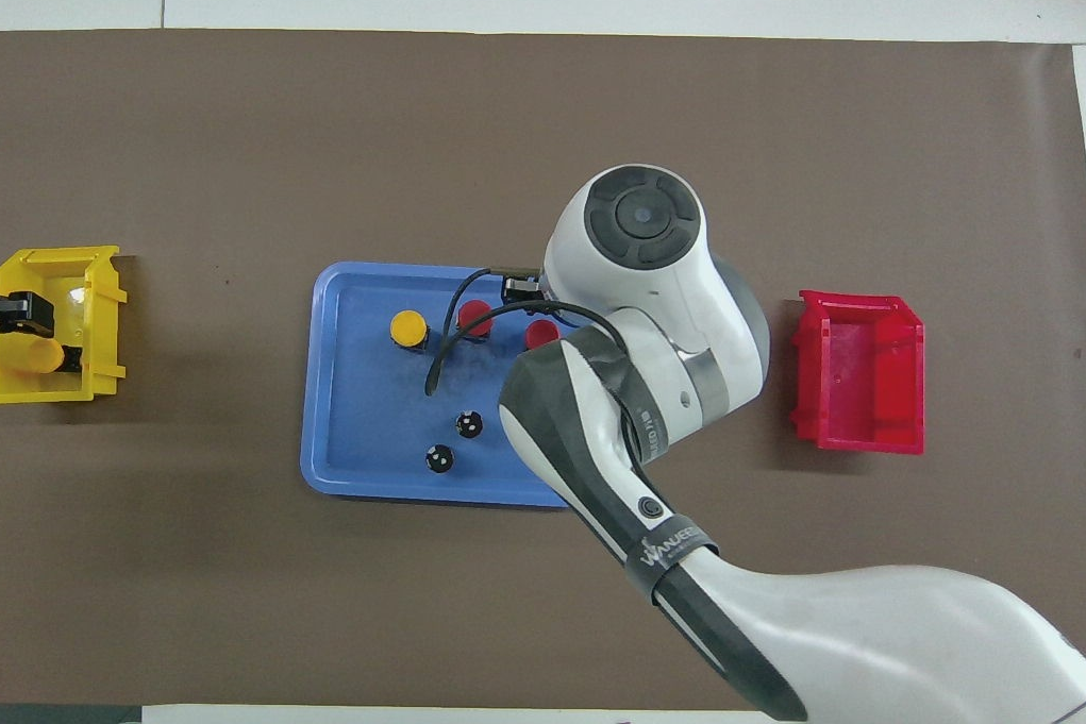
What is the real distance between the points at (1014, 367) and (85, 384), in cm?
104.5
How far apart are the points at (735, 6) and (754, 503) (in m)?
0.605
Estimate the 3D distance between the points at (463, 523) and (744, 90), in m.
0.618
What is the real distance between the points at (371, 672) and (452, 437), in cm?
27.4
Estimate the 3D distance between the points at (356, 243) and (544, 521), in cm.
39.3
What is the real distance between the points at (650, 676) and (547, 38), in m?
0.756
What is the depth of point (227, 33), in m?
0.895
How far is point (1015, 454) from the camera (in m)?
0.843
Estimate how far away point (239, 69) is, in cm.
89.0
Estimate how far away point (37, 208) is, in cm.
87.8
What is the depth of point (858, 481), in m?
0.841
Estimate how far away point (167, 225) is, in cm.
87.5
